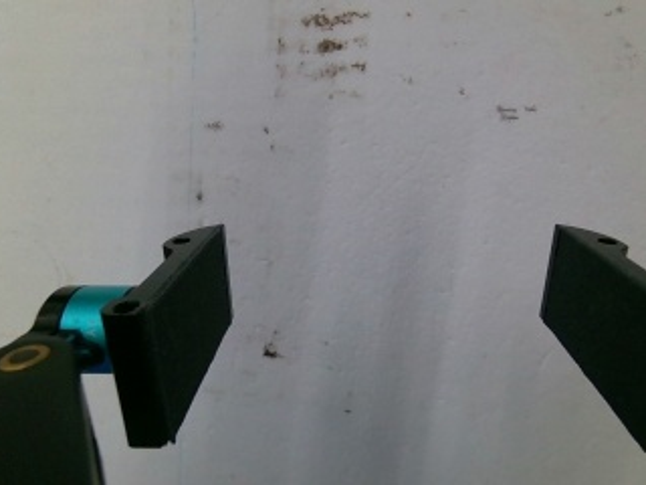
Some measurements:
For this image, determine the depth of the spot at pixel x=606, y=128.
173 mm
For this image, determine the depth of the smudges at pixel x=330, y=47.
187 mm
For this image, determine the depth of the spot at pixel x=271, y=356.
196 mm
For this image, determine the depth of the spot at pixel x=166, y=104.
198 mm
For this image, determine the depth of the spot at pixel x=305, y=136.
190 mm
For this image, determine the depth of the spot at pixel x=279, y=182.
192 mm
